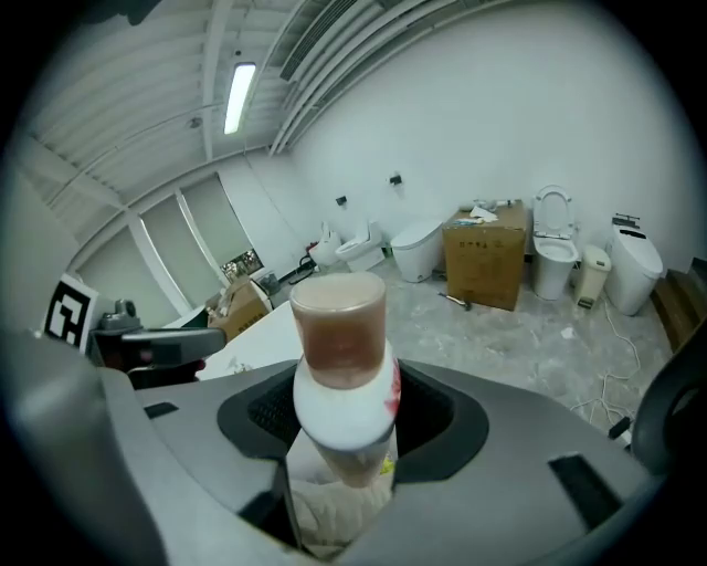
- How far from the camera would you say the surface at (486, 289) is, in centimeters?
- about 108 centimeters
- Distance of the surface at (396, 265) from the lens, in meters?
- about 2.25 meters
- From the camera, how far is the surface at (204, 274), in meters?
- about 2.46 meters
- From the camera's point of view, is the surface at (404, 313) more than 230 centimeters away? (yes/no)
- no
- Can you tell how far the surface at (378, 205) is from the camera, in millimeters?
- about 2315 millimeters
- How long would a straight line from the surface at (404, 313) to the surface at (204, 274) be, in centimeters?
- about 338 centimeters
